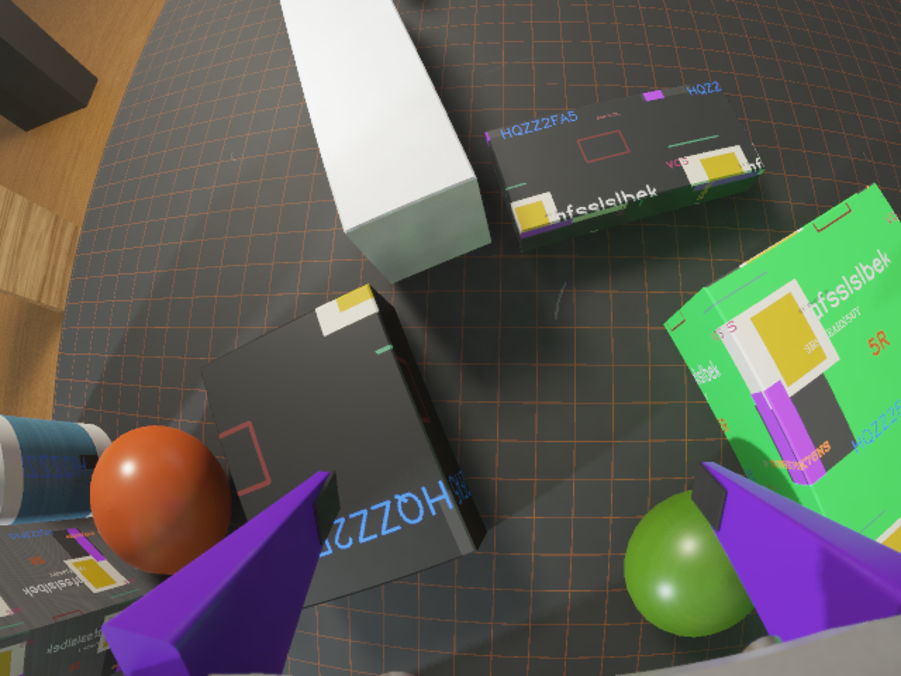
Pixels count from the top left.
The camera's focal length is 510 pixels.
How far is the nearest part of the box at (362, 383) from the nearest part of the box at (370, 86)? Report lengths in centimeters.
1.2
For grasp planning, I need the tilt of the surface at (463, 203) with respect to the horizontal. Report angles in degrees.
90
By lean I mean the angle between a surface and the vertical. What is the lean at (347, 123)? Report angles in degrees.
90
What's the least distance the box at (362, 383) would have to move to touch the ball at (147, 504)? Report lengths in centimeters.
1.3
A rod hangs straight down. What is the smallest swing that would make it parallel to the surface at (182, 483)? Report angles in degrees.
28
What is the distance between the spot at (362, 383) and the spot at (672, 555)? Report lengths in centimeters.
12.3
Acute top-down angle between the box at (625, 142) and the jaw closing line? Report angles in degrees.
15
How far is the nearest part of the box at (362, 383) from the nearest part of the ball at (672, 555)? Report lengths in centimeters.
5.4
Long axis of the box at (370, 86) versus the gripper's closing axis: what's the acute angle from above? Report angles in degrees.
69
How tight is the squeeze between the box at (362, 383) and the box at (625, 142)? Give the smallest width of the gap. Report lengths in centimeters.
6.2
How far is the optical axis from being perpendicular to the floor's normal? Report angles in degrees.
76
